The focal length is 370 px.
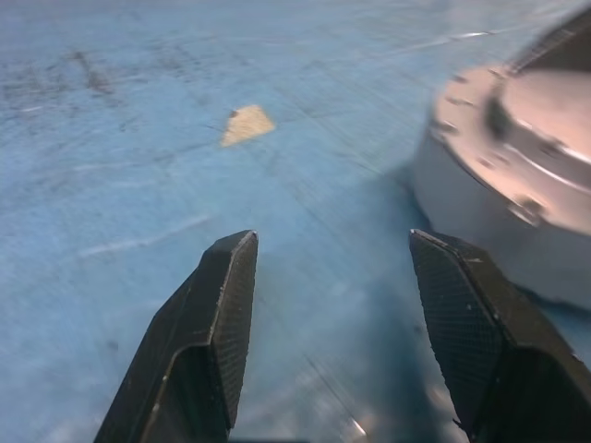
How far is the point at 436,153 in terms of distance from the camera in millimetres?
113

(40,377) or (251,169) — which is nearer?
(40,377)

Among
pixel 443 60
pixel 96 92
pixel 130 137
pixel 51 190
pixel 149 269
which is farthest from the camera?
pixel 443 60

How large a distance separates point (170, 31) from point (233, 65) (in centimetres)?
6.8

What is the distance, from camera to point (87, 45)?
22.6 centimetres

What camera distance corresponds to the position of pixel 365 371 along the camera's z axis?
9.7cm

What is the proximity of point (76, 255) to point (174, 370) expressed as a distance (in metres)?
0.08

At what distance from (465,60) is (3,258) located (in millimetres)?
278

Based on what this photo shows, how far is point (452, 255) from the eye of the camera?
0.08 meters

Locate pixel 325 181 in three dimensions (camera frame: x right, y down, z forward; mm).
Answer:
(12, -17, 148)

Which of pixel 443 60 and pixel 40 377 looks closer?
pixel 40 377

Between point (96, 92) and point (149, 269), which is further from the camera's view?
point (96, 92)

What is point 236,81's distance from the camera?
0.663 ft

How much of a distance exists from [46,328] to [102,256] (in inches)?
1.03

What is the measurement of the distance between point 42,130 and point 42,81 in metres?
0.05

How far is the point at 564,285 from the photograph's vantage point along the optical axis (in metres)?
0.10

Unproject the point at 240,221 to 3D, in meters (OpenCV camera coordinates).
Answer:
(-0.020, 0.000, 0.130)

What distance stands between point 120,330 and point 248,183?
0.233 feet

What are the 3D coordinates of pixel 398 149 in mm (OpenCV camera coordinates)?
(47, -34, 167)

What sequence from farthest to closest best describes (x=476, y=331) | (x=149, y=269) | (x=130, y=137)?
(x=130, y=137), (x=149, y=269), (x=476, y=331)

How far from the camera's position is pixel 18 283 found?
0.361 feet

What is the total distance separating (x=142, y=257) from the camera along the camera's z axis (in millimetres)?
118

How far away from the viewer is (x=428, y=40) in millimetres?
268
